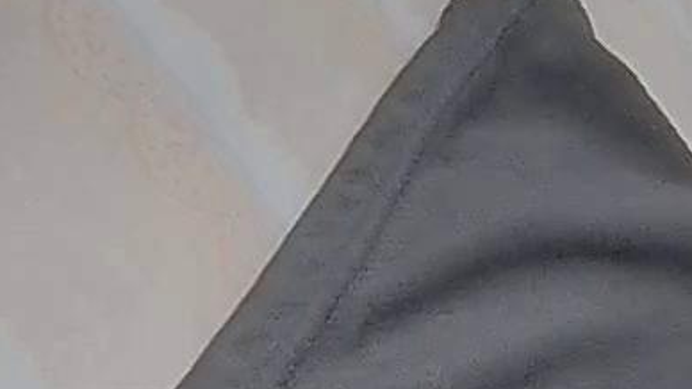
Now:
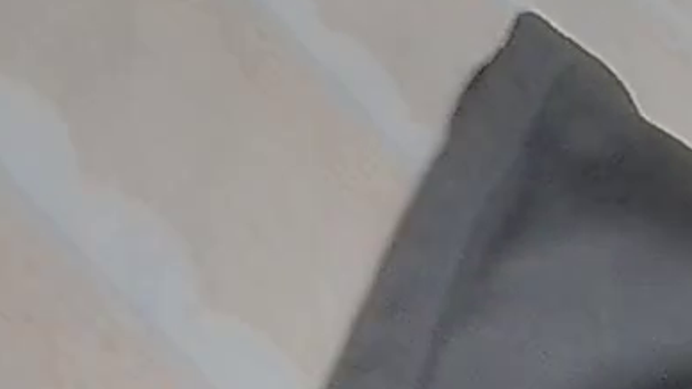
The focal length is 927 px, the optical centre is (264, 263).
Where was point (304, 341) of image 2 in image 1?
[311, 152]
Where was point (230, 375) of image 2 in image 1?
[256, 163]
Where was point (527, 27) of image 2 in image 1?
out of view
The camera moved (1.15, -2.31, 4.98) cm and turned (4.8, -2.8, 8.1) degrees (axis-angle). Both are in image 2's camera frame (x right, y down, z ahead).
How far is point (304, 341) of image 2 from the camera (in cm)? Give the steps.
In image 1: (311, 152)
Lens distortion: small
Corrected for the turn = (311, 152) rotated by (-4.8, 2.8, -8.1) degrees = (345, 221)
Disparity in y = 221 − 341 = -120 px
Pixels from centre = 221 − 263 = -42 px
Depth = (focal length × move down − pixels from centre × move ahead) ÷ disparity = (927 × (-2.31) − (-42) × 4.98) ÷ (-120) = (-2141.37 − (-209.16)) ÷ (-120) = -1932.21 ÷ (-120) = 16.1 cm
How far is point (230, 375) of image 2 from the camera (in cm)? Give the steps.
In image 1: (256, 163)
Lens distortion: small
Corrected for the turn = (256, 163) rotated by (-4.8, 2.8, -8.1) degrees = (293, 240)
Disparity in y = 240 − 375 = -135 px
Pixels from centre = 240 − 263 = -23 px
Depth = (focal length × move down − pixels from centre × move ahead) ÷ disparity = (927 × (-2.31) − (-23) × 4.98) ÷ (-135) = (-2141.37 − (-114.54)) ÷ (-135) = -2026.83 ÷ (-135) = 15.0 cm
